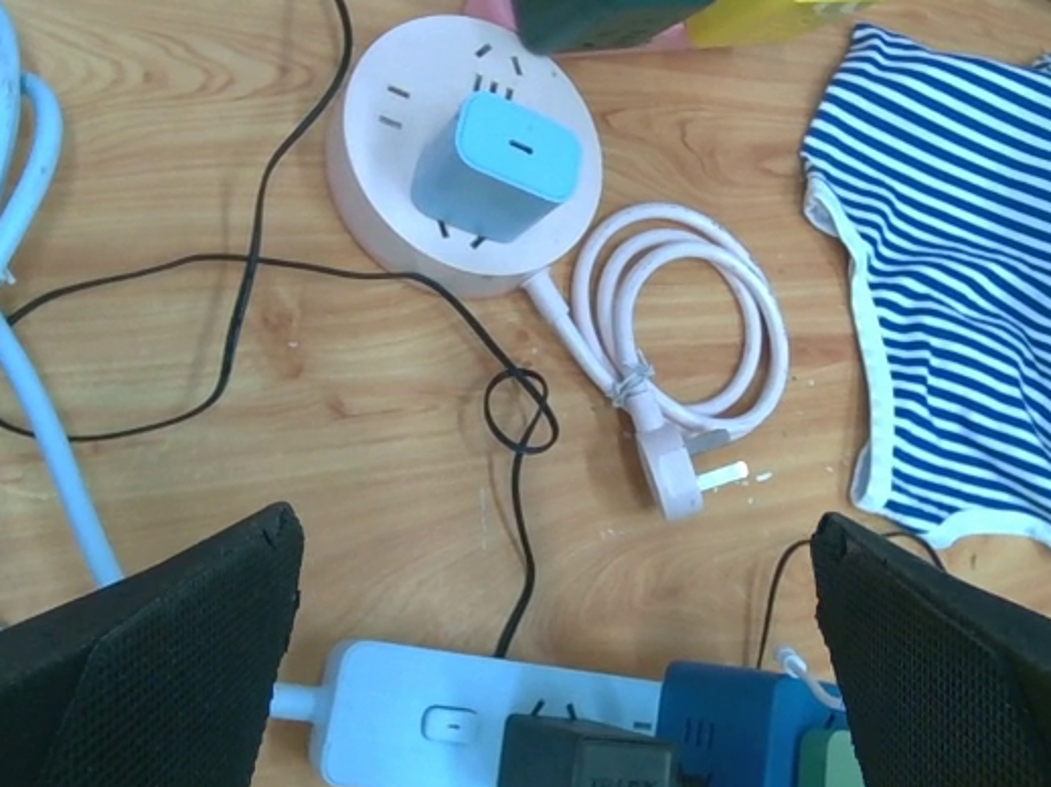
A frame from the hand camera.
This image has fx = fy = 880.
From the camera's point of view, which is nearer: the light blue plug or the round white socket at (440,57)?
light blue plug
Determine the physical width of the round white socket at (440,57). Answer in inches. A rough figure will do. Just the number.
4
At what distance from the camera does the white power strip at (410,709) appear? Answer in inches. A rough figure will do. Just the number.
11
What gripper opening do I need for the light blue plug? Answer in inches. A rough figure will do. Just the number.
2
